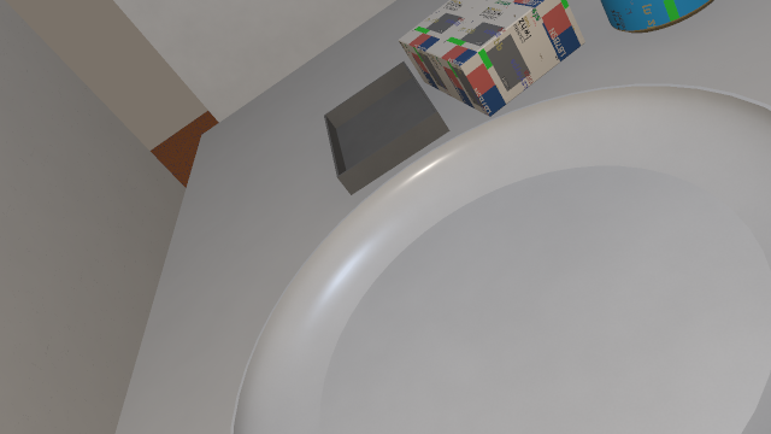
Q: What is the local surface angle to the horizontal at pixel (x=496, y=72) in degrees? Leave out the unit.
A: 90
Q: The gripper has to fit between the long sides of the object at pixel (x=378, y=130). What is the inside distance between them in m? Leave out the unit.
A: 0.08
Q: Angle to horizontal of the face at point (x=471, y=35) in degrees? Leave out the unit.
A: 0
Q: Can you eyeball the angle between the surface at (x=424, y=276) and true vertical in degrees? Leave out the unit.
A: 90
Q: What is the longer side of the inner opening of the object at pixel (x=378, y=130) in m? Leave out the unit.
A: 0.12
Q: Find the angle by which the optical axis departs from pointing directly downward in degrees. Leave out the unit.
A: 61
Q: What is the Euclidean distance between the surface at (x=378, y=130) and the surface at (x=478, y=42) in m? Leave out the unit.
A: 0.12
